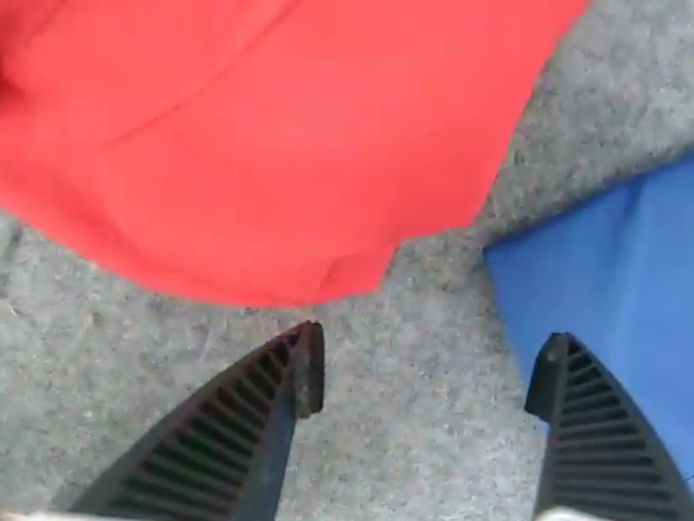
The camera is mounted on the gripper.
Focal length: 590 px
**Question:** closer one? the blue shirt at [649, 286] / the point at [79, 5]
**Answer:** the point at [79, 5]

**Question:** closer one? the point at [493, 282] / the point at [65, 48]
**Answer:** the point at [65, 48]

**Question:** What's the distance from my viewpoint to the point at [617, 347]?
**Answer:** 21.6 cm

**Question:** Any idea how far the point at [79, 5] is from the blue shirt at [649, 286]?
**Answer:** 21.2 cm

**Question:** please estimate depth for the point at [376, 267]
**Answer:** 21.6 cm

